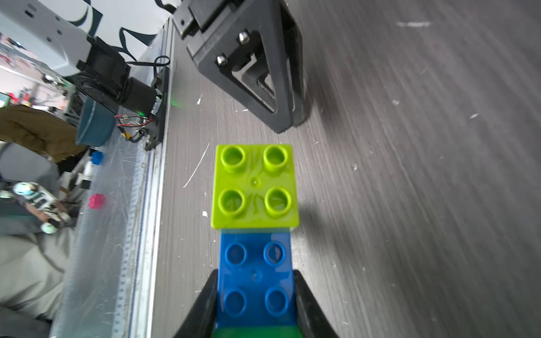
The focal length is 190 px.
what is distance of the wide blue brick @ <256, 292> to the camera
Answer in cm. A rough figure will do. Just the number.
7
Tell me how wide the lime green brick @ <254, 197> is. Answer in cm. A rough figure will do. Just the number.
3
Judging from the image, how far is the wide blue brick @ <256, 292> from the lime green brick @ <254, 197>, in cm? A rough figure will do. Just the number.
3
